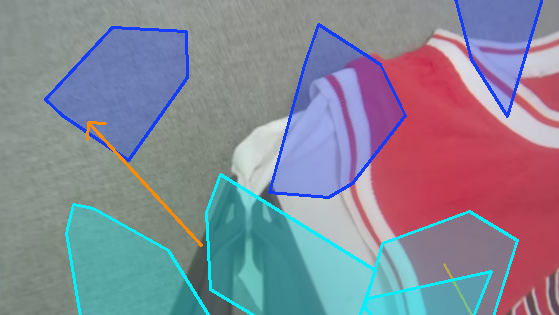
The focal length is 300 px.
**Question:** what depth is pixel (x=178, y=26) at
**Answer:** 136 mm.

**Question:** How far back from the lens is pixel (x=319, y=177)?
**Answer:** 131 mm.

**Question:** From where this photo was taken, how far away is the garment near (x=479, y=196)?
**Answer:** 146 mm.

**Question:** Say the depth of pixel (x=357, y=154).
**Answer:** 133 mm.

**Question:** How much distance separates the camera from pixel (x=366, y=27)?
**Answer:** 155 mm.

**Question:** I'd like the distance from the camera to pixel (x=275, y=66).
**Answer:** 142 mm.

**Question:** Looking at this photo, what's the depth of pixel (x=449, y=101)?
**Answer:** 148 mm.

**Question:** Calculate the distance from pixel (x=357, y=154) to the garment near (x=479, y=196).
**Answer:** 66 mm.

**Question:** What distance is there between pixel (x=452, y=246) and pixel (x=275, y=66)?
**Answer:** 117 mm.

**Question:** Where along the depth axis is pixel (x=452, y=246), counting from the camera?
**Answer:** 138 mm.

